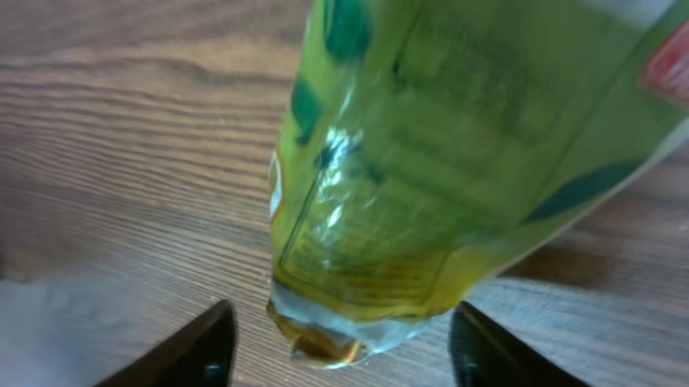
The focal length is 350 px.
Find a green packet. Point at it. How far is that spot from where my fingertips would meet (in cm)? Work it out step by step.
Where the fingertips would meet: pixel (340, 320), depth ~ 9.5 cm
Green packet: pixel (487, 109), depth ~ 7.6 cm
Forward = object depth - fingertip depth = 7.6 - 9.5 = -1.9 cm
Right of the fingertips ~ 3.2 cm
Down from the fingertips ~ -5.3 cm
Total distance = sqrt(forward**2 + right**2 + down**2) = sqrt((-1.9)**2 + 3.2**2 + (-5.3)**2) = 6.5 cm
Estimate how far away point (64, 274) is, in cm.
25.1
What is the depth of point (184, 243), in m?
0.170
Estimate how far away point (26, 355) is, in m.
0.364
